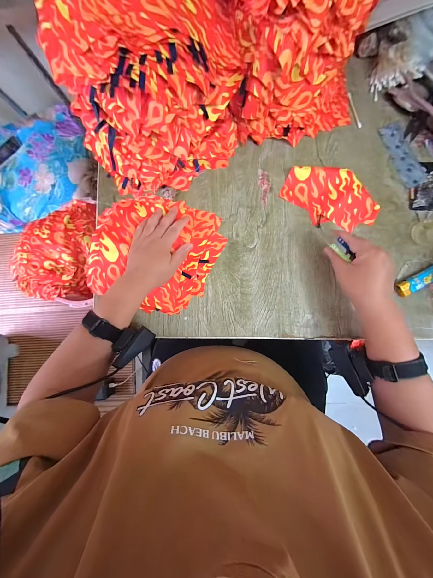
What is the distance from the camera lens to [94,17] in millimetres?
230

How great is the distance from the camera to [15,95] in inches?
27.09

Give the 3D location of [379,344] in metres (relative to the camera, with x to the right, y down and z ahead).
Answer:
(0.220, 0.074, 0.279)

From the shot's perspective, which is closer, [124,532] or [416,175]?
[124,532]

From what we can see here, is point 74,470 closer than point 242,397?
Yes

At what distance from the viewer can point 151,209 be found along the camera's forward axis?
385 mm

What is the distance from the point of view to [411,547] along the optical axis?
0.152 meters

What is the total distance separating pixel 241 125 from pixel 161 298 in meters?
0.347

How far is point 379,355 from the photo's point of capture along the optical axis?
0.913 feet

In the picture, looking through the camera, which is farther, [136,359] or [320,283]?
[136,359]

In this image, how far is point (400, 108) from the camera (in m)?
0.372

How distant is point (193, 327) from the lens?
0.375 meters

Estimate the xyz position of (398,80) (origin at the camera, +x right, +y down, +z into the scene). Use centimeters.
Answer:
(31.7, -36.4, 36.3)

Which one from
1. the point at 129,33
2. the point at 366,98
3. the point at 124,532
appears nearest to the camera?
the point at 124,532

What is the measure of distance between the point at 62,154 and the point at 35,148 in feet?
0.328

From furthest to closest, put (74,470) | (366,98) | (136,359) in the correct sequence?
(136,359) → (366,98) → (74,470)

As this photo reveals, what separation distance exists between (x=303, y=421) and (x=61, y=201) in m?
0.918

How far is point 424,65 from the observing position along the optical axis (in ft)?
1.141

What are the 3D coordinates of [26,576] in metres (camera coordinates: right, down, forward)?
(-0.113, 0.171, 0.123)

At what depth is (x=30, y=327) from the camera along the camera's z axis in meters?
0.760

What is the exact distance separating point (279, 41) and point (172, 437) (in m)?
0.495

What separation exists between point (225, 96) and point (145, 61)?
137 mm

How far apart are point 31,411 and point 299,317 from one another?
14.88 inches
